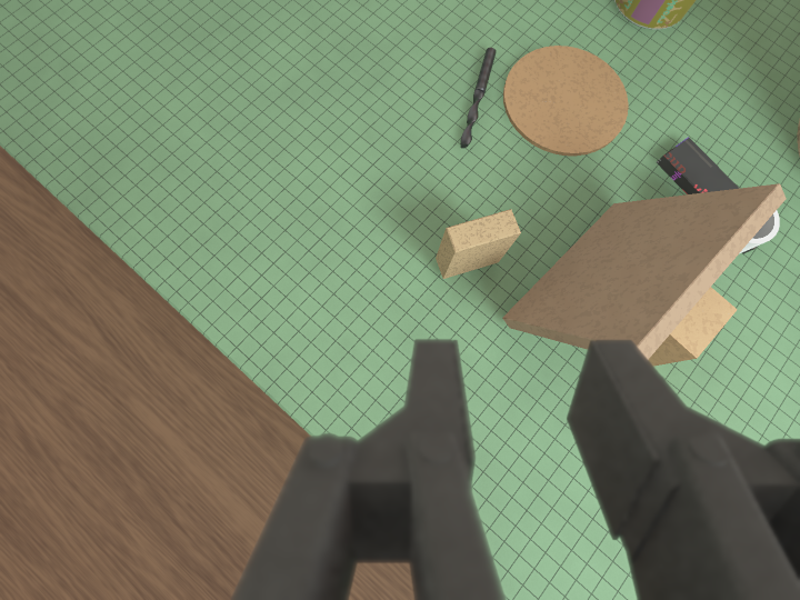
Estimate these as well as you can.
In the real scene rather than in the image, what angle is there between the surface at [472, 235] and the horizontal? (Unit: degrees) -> 0
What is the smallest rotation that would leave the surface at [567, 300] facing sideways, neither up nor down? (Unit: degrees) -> 28
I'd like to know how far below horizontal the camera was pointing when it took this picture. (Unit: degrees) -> 76
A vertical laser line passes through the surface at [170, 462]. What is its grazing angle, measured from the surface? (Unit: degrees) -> 90
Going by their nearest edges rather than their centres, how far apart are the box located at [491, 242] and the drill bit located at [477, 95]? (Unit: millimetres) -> 80
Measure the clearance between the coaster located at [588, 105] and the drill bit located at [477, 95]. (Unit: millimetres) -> 14
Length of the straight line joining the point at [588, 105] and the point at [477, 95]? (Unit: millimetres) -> 93
